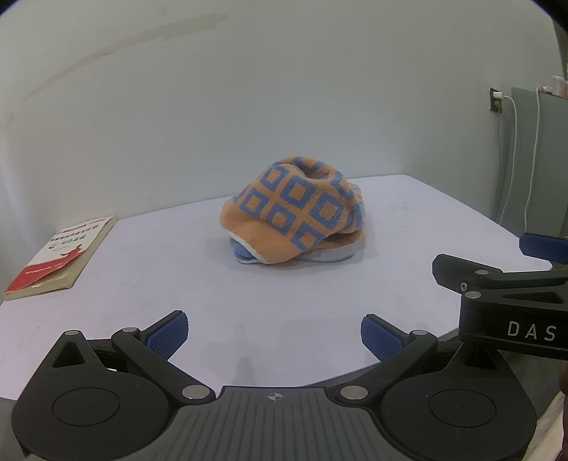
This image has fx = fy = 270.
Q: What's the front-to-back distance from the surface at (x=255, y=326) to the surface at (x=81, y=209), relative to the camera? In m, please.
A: 0.324
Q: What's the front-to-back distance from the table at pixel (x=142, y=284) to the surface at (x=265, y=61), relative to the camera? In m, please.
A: 0.151
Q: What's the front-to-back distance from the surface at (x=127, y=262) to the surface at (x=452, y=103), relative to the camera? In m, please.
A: 0.177
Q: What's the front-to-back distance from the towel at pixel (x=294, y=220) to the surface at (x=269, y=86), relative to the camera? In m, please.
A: 0.208
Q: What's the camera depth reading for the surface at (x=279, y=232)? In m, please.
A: 0.344
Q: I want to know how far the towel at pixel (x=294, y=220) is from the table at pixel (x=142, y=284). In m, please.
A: 0.234
